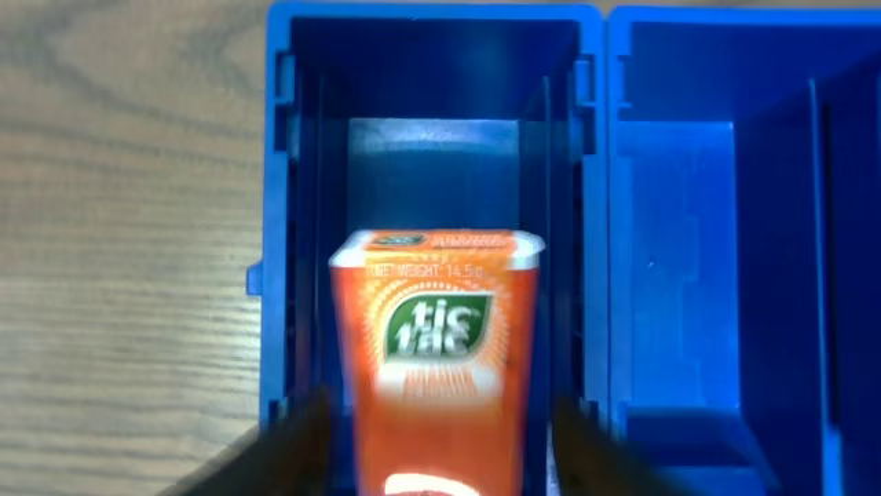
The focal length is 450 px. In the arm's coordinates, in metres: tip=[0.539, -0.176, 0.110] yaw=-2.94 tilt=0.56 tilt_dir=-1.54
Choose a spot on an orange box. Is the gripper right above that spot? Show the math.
Orange box: pixel (434, 346)
Spot straight below the gripper: (432, 414)
Gap right in the image ≈ 0.000 m
Gap up in the image ≈ 0.015 m
Image right, in the arm's axes = (cos(yaw), sin(yaw)) = (cos(-2.94), sin(-2.94)) = (-0.980, -0.200)
Image up, in the arm's axes = (-sin(yaw), cos(yaw)) = (0.200, -0.980)
Move = gap right × image right + gap up × image up = 0.000 × (-0.980, -0.200) + 0.015 × (0.200, -0.980) = (0.003, -0.015) m
Goal = tip + move = (0.539, -0.176) + (0.003, -0.015) = (0.542, -0.191) m
Length of the move = √(0.003² + (-0.015)²) = 0.015 m
Lined up (within 0.02 m)? 0.015 < 0.02, so yes
